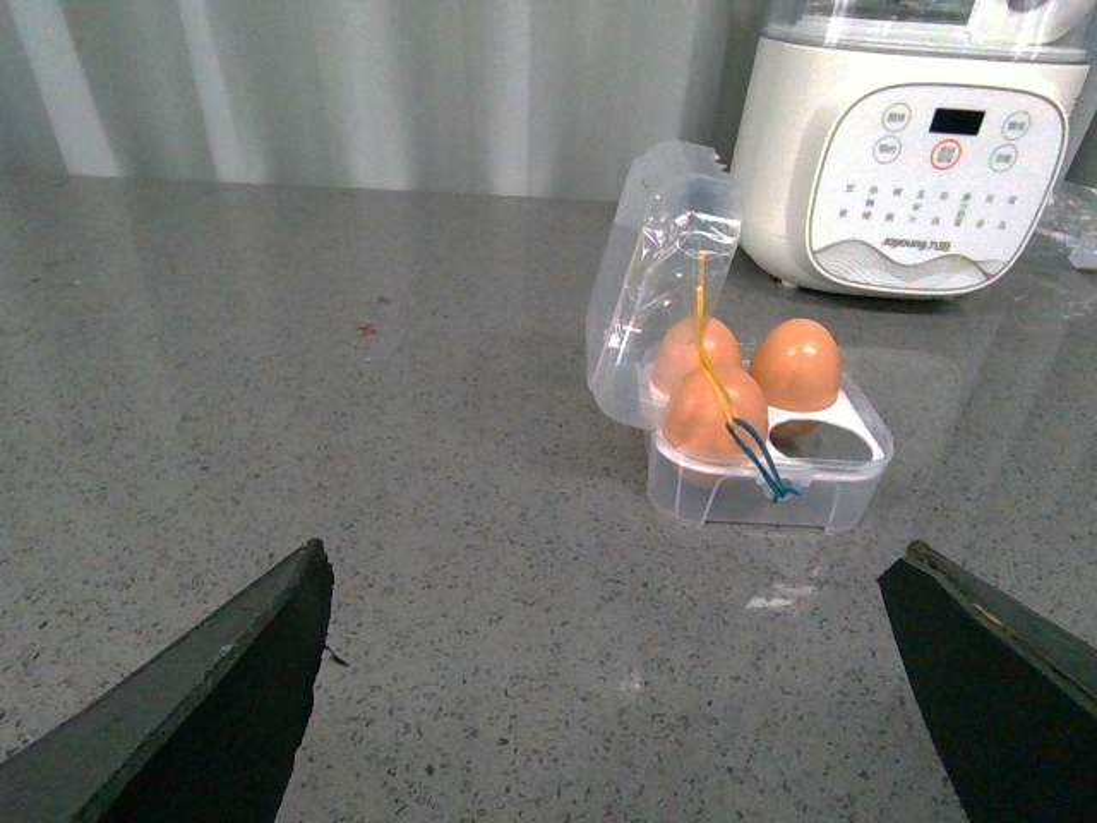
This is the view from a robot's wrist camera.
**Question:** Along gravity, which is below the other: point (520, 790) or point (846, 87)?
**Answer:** Point (520, 790)

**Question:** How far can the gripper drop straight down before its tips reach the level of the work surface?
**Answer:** 0.110 metres

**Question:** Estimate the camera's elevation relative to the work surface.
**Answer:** 0.181 metres

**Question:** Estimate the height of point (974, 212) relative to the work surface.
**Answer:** 0.080 metres

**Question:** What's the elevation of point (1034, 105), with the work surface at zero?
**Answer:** 0.143 metres

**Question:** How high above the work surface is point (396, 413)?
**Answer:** 0.000 metres

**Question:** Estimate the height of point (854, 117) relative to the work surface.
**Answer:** 0.130 metres

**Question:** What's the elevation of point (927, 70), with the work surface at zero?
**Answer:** 0.158 metres

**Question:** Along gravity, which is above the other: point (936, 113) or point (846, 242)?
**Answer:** Point (936, 113)

